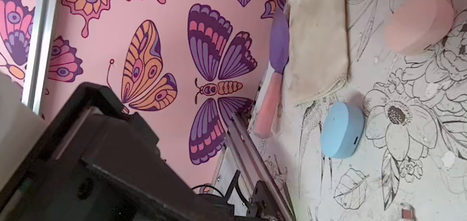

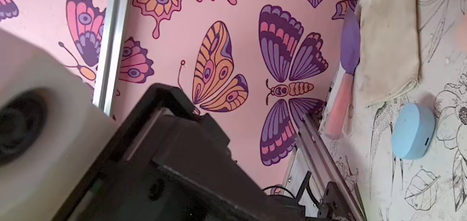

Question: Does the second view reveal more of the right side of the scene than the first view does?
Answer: no

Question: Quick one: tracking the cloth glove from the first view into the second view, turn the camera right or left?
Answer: right

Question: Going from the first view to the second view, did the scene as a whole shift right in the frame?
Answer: yes

